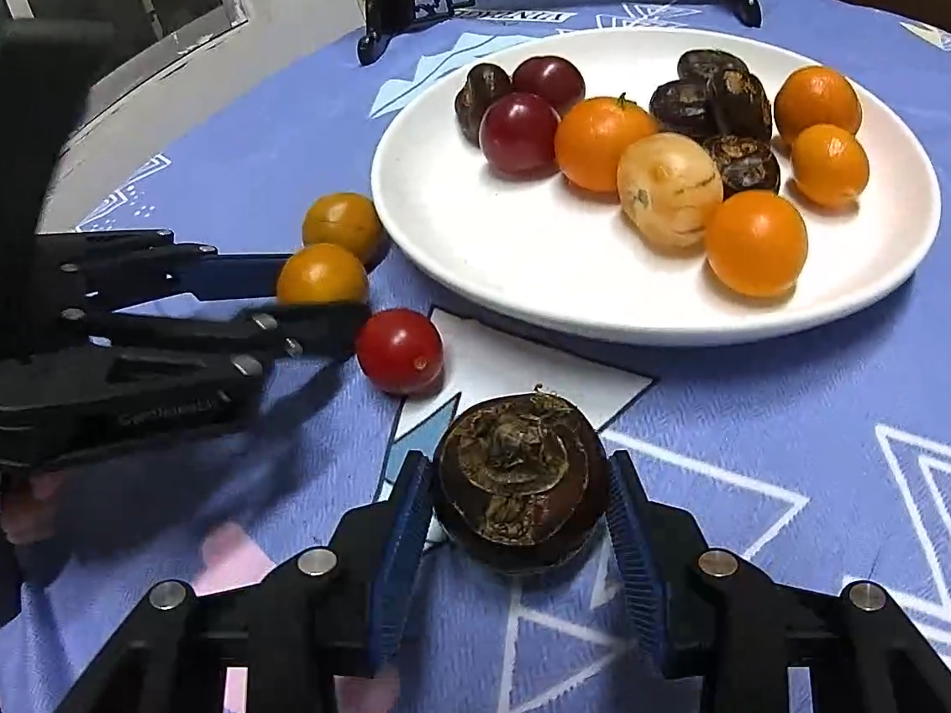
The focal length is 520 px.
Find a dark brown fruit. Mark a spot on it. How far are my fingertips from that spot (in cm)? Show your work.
Where the fingertips would meet: at (524, 476), depth ≈ 12.9 cm
Dark brown fruit: at (521, 484), depth ≈ 10.6 cm
Ahead = object depth - fingertip depth = 10.6 - 12.9 = -2.3 cm
Right of the fingertips ≈ -0.1 cm
Down from the fingertips ≈ -0.5 cm
Straight-line distance = √(ahead² + right² + down²) = √((-2.3)² + (-0.1)² + (-0.5)²) = 2.4 cm
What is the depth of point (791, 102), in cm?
19.8
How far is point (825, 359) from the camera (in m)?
0.154
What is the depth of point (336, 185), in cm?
28.1
